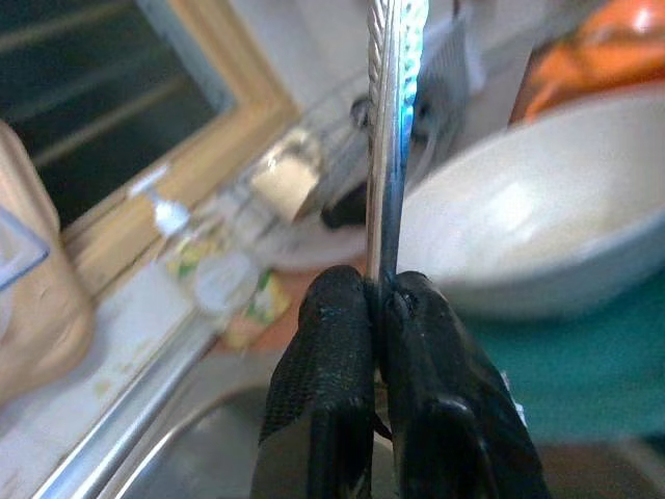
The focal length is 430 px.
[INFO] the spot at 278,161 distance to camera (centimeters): 50.9
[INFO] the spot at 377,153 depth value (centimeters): 9.5
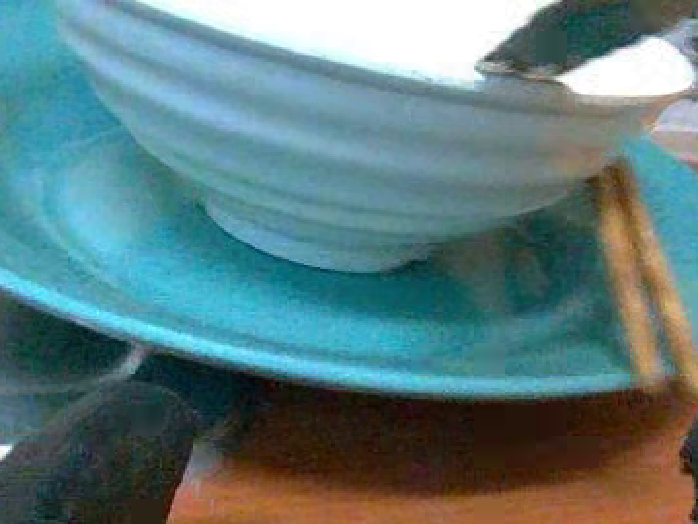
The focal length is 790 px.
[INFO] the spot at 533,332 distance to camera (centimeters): 18.1
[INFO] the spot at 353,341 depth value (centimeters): 17.2
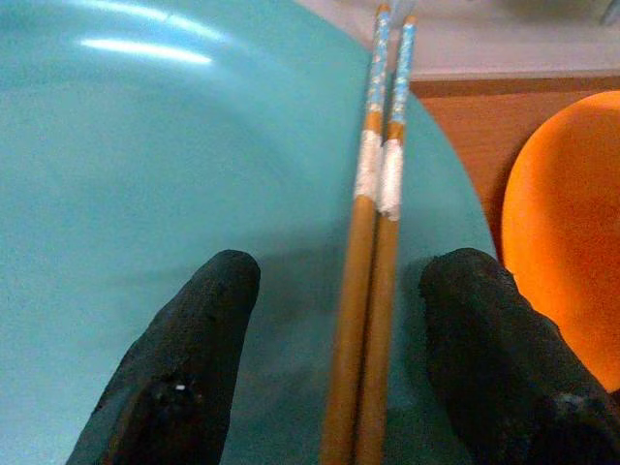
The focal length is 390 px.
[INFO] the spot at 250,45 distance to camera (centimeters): 13.8
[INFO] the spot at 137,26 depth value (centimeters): 13.4
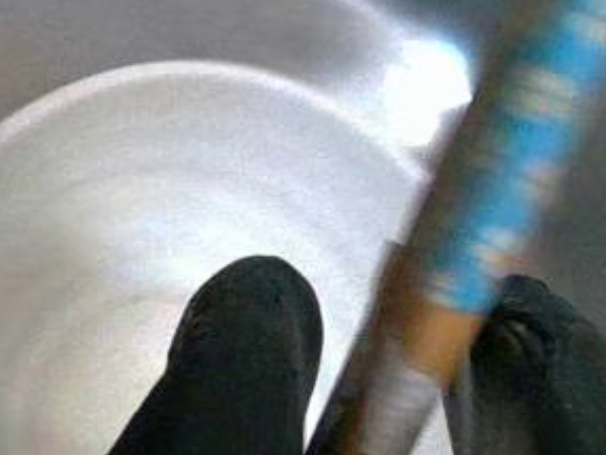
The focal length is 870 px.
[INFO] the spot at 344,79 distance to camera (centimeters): 30.5
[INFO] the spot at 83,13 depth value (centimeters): 23.6
